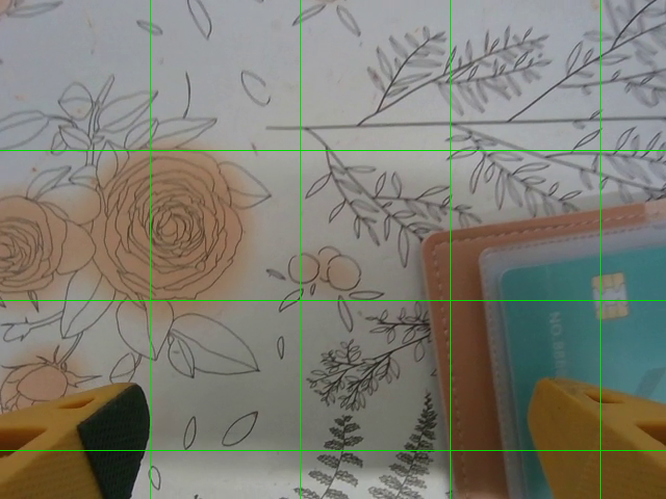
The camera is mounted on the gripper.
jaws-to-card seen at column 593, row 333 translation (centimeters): right 6.4; up 0.9; forward 1.4
